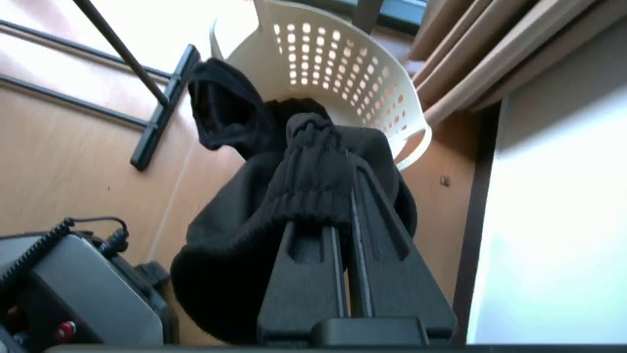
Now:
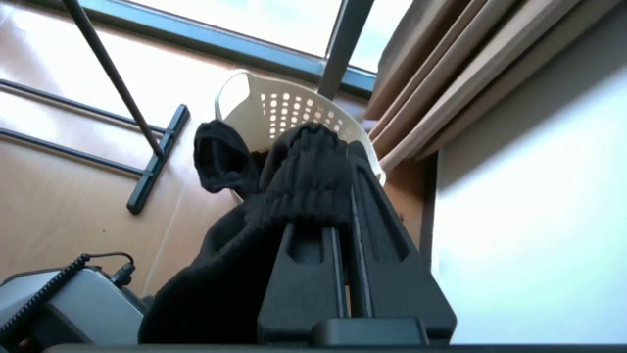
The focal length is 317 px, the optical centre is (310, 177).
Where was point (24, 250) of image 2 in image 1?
[28, 206]
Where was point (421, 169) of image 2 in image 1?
[477, 122]
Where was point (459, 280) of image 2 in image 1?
[520, 261]
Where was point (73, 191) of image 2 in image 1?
[76, 144]
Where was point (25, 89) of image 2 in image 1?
[23, 30]
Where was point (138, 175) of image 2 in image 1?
[142, 126]
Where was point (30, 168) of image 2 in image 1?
[32, 118]
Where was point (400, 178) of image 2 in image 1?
[449, 133]
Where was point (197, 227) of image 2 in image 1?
[207, 186]
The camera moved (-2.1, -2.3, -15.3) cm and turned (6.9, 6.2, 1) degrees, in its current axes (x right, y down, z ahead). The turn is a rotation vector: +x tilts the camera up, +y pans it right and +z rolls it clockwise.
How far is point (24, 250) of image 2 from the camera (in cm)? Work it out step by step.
Match in image 1: (28, 206)
Lens distortion: small
Corrected for the turn = (28, 206) rotated by (-6.9, -6.2, -1) degrees = (-46, 257)
Disparity in x = -46 - 24 = -70 px
Pixels from centre = -46 - 310 = -356 px
Depth = (focal length * move right - pixels from centre * move ahead) / disparity = (317 * (-2.1) - (-356) * (-15.3)) / (-70) = (-665.7 - 5446.8) / (-70) = -6112.5 / (-70) = 87.3 cm
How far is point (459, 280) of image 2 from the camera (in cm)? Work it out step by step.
Match in image 1: (520, 261)
Lens distortion: small
Corrected for the turn = (520, 261) rotated by (-6.9, -6.2, -1) degrees = (482, 293)
Disparity in x = 482 - 459 = 23 px
Pixels from centre = 482 - 310 = 172 px
Depth = (focal length * move right - pixels from centre * move ahead) / disparity = (317 * (-2.1) - 172 * (-15.3)) / 23 = (-665.7 - (-2631.6)) / 23 = 1965.9 / 23 = 85.5 cm
